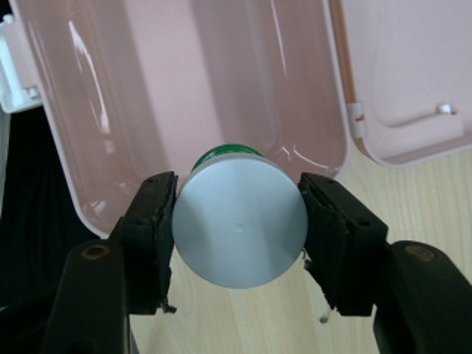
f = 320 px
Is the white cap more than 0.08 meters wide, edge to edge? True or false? false
